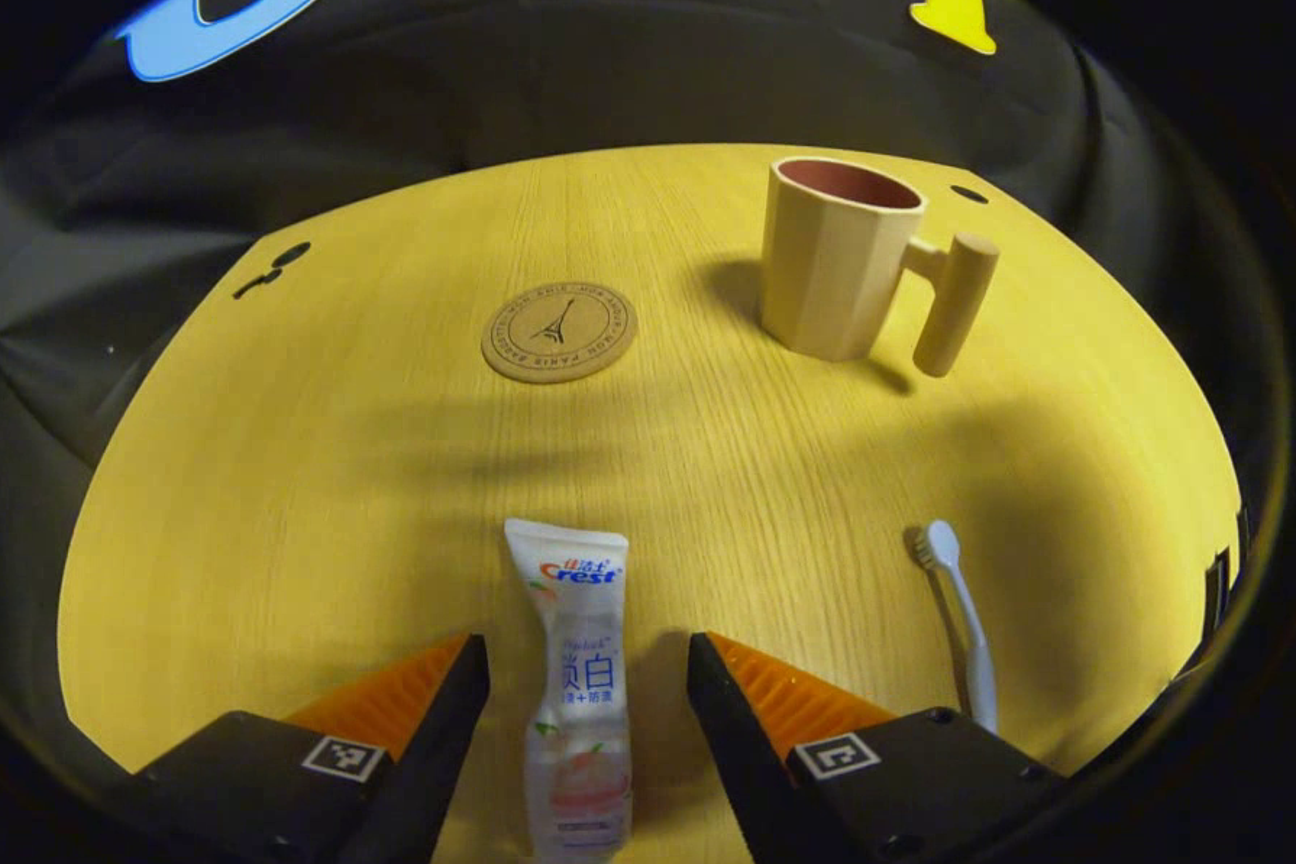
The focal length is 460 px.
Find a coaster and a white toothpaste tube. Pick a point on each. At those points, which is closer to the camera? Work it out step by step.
Coaster: pixel (559, 332), depth ≈ 25.7 cm
White toothpaste tube: pixel (571, 560), depth ≈ 16.1 cm
Compare the depths: 16.1 < 25.7
Answer: white toothpaste tube
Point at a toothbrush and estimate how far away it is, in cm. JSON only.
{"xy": [939, 549], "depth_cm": 14.4}
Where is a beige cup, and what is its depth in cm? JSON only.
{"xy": [842, 245], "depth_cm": 15.8}
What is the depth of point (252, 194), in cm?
40.5
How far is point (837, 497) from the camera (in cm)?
17.6
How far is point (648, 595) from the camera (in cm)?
16.3
